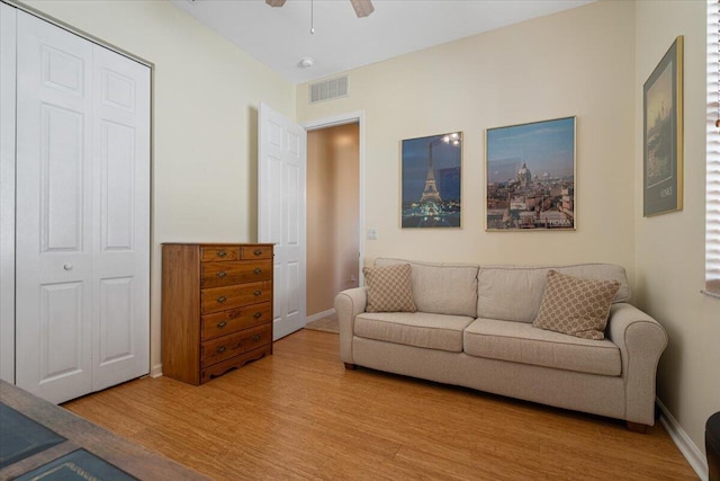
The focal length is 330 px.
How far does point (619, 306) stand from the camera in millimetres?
2244

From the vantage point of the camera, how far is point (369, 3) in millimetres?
2055

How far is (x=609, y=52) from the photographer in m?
2.64

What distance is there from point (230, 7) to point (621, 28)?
10.4 ft

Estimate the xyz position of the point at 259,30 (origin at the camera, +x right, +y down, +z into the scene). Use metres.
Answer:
(-0.93, -1.94, 3.07)

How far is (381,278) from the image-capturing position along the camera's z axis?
2.93m

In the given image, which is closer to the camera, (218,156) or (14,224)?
(14,224)

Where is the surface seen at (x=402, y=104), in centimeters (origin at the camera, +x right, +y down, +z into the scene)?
(45, -144, 349)

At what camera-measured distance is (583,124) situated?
8.93ft

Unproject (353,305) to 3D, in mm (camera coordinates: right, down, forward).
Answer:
(-52, 550, 2783)

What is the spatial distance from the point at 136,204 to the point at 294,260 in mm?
1706

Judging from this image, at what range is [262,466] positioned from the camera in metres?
1.56

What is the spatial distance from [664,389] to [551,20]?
292cm

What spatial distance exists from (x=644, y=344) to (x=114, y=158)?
141 inches

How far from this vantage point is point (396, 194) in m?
3.51

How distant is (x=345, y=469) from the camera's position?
1.56m

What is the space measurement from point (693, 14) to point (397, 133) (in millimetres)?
2245

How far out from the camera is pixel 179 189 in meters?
2.79

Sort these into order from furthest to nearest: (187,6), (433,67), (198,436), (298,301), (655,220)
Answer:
(298,301) → (433,67) → (187,6) → (655,220) → (198,436)

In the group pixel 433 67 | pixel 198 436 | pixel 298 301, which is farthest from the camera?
pixel 298 301

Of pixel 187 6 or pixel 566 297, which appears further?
pixel 187 6

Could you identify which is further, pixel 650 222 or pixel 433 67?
pixel 433 67

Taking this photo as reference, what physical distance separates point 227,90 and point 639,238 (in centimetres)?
375
